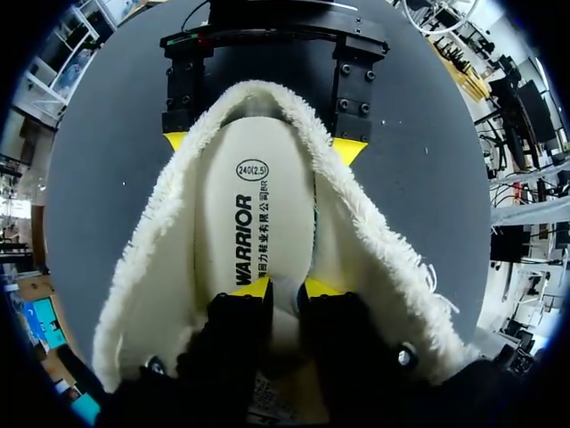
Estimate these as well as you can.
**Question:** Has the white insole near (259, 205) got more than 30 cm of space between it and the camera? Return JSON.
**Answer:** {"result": false}

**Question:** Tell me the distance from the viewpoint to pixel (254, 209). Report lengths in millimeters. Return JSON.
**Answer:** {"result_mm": 101}

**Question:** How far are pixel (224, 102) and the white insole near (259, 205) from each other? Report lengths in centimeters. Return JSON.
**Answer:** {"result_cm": 5.8}

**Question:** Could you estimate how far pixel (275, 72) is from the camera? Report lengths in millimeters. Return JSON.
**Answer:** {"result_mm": 128}

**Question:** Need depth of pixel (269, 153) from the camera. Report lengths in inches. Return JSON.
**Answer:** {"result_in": 4.0}

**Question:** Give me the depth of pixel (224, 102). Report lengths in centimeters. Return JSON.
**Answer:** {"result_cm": 8.0}

